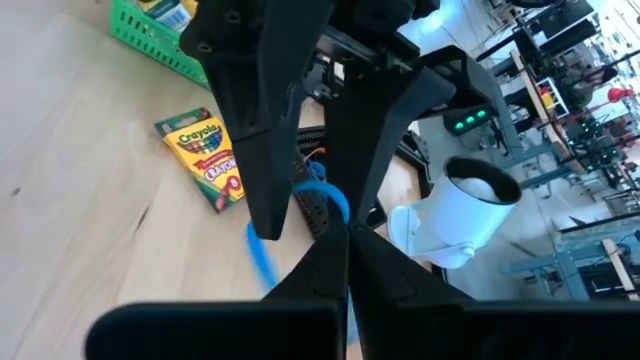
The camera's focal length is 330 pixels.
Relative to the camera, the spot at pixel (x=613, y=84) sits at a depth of 10 feet.
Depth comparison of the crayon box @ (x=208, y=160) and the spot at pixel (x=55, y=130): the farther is the crayon box @ (x=208, y=160).
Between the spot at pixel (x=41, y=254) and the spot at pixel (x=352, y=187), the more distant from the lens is the spot at pixel (x=41, y=254).
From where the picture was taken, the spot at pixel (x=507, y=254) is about 10 feet away.
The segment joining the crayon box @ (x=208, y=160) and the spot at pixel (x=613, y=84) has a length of 13 feet.
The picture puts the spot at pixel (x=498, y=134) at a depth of 12 feet.
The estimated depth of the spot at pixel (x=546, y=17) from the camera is 12 feet.
